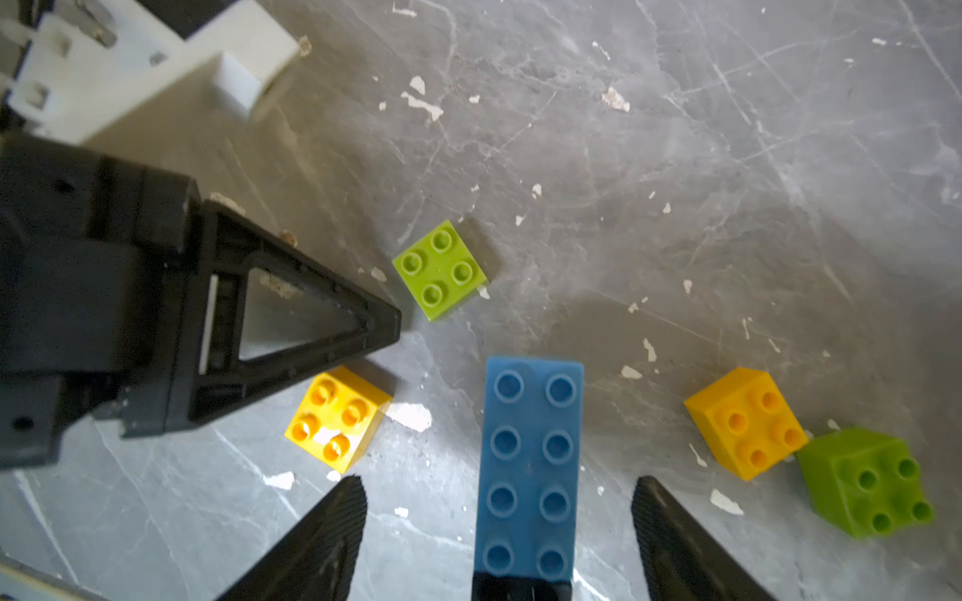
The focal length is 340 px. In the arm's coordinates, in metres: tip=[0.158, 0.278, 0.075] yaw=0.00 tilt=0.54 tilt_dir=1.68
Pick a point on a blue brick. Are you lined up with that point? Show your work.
Blue brick: at (531, 457)
Where the gripper would land: (494, 492)
Gap right in the picture ≈ 0.010 m
Gap up in the picture ≈ 0.010 m
Picture right, in the arm's axes = (cos(yaw), sin(yaw)) = (cos(0.00), sin(0.00)) = (1.000, 0.000)
Picture up, in the arm's axes = (-sin(yaw), cos(yaw)) = (0.000, 1.000)
Move = gap right × picture right + gap up × picture up = 0.010 × (1.000, 0.000) + 0.010 × (0.000, 1.000) = (0.010, 0.010) m
New position = tip + move = (0.158, 0.278) + (0.010, 0.010) = (0.168, 0.288) m
Length of the move = √(0.010² + 0.010²) = 0.014 m
Lined up (within 0.02 m)? 0.014 < 0.02, so yes
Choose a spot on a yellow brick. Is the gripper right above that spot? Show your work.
Yellow brick: at (339, 415)
Where the gripper would land: (494, 492)
Gap right in the picture ≈ -0.070 m
Gap up in the picture ≈ 0.007 m
Picture right, in the arm's axes = (cos(yaw), sin(yaw)) = (cos(0.00), sin(0.00)) = (1.000, 0.000)
Picture up, in the arm's axes = (-sin(yaw), cos(yaw)) = (0.000, 1.000)
Move = gap right × picture right + gap up × picture up = -0.070 × (1.000, 0.000) + 0.007 × (0.000, 1.000) = (-0.070, 0.007) m
New position = tip + move = (0.158, 0.278) + (-0.070, 0.007) = (0.088, 0.285) m
Length of the move = √((-0.070)² + 0.007²) = 0.070 m
Lined up (within 0.02 m)? 0.070 ≥ 0.02, so no
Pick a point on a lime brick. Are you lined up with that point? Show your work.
Lime brick: at (440, 267)
Where the gripper would land: (494, 492)
Gap right in the picture ≈ -0.028 m
Gap up in the picture ≈ 0.069 m
Picture right, in the arm's axes = (cos(yaw), sin(yaw)) = (cos(0.00), sin(0.00)) = (1.000, 0.000)
Picture up, in the arm's axes = (-sin(yaw), cos(yaw)) = (0.000, 1.000)
Move = gap right × picture right + gap up × picture up = -0.028 × (1.000, 0.000) + 0.069 × (0.000, 1.000) = (-0.028, 0.069) m
New position = tip + move = (0.158, 0.278) + (-0.028, 0.069) = (0.130, 0.347) m
Length of the move = √((-0.028)² + 0.069²) = 0.074 m
Lined up (within 0.02 m)? 0.074 ≥ 0.02, so no
